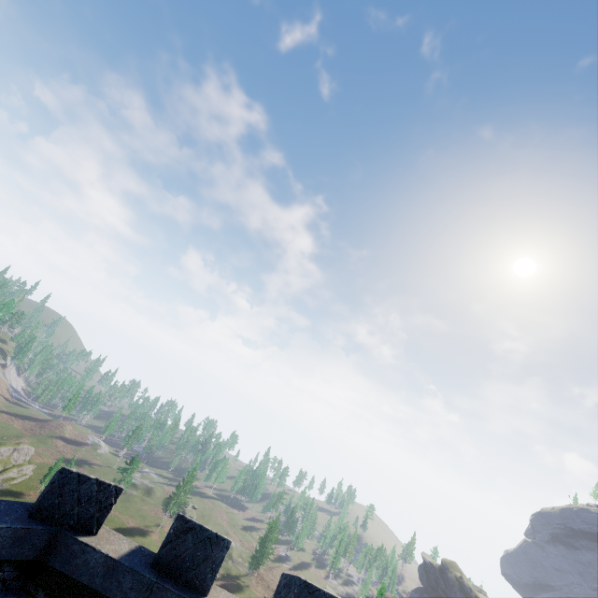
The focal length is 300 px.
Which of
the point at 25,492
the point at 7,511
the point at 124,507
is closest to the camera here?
the point at 7,511

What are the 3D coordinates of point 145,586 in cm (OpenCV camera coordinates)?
(-304, 568, 591)

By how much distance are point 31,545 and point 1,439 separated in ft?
320

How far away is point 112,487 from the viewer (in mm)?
6590

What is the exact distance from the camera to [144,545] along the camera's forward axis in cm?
6153

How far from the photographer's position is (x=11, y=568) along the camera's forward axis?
5.53 metres

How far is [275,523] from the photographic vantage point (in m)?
72.8

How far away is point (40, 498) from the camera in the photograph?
238 inches

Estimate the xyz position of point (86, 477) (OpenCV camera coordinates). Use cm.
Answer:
(-455, 383, 640)

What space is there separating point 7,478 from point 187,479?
34326 millimetres

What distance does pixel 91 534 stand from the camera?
630 cm

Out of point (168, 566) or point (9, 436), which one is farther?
point (9, 436)

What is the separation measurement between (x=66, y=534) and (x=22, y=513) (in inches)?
37.4

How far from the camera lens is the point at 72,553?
5.92 m

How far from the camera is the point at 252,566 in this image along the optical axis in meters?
67.1

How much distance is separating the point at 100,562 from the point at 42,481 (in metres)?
79.0

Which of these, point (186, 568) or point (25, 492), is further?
point (25, 492)

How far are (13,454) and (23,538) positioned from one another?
8437 cm

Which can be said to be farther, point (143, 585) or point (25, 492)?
point (25, 492)

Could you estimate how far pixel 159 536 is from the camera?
224 feet

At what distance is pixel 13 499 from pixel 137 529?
2436 cm

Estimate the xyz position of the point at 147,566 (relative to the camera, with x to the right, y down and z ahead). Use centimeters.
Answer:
(-317, 558, 623)

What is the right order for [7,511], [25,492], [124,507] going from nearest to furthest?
[7,511]
[25,492]
[124,507]
